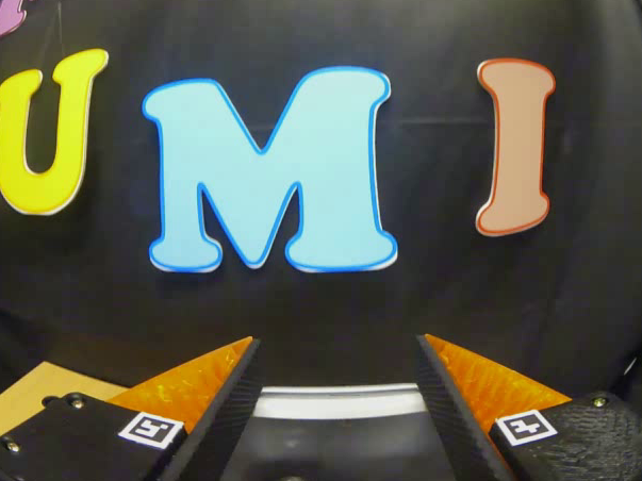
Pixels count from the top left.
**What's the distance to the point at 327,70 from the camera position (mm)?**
365 mm

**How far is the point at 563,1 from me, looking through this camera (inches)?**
12.5 in

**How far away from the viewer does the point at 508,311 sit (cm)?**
51.2 cm

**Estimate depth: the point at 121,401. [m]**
0.086 m

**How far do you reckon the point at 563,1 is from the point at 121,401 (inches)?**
29.0 in

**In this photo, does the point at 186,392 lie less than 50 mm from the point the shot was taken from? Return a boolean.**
false

